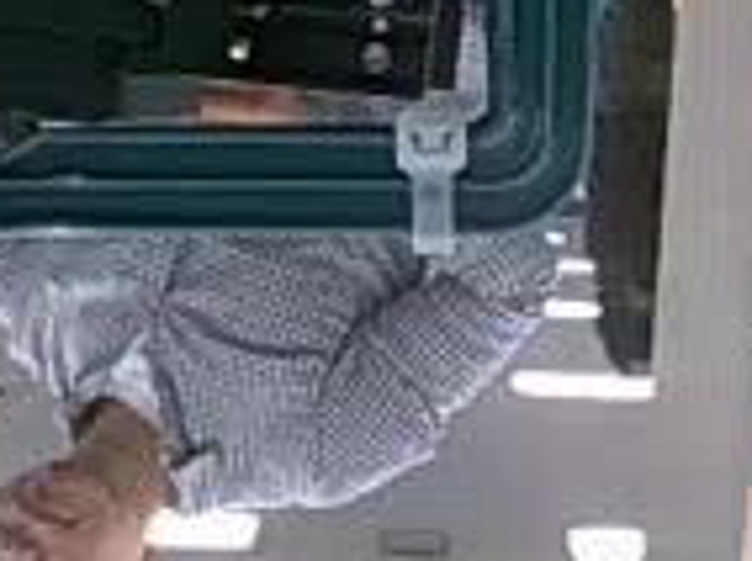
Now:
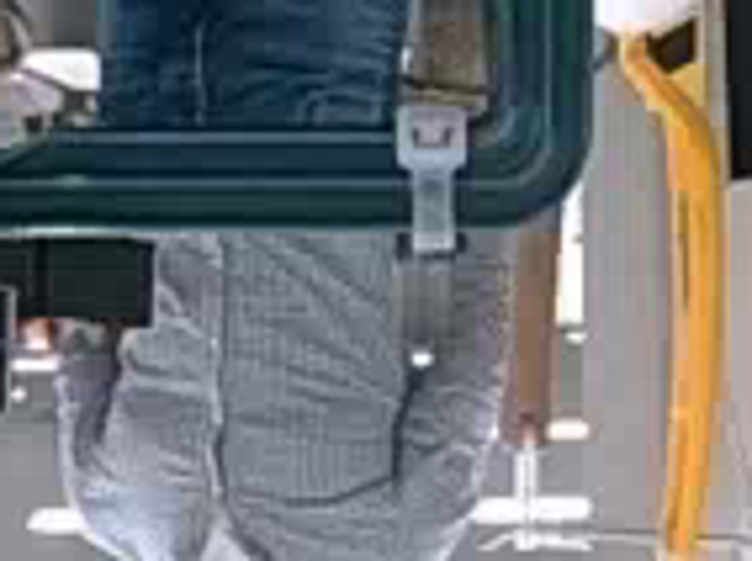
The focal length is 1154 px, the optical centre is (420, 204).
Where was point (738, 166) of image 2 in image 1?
out of view
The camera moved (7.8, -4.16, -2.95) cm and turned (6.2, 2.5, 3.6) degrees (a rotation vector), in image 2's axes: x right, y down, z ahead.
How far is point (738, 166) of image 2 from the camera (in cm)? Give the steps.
In image 1: out of view, so can't triangulate
Depth by eye ≈ 44.9 cm
